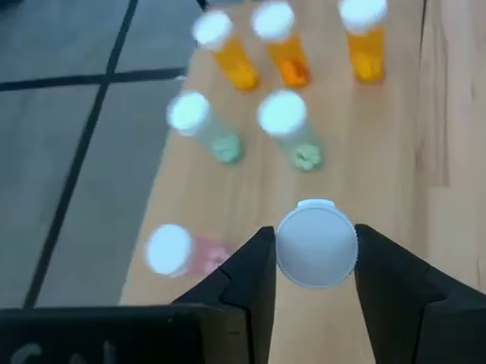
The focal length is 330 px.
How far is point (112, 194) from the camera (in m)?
1.55
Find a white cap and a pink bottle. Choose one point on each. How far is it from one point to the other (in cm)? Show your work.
White cap: pixel (317, 252), depth ≈ 9.9 cm
Pink bottle: pixel (182, 254), depth ≈ 16.7 cm
Difference across the image ≈ 6.3 cm
Depth difference = 16.7 - 9.9 = 6.8 cm
Total distance = √(difference across the image² + depth difference²) = √(6.3² + 6.8²) = 9.3 cm
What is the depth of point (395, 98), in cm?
22.6
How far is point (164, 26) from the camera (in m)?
1.86
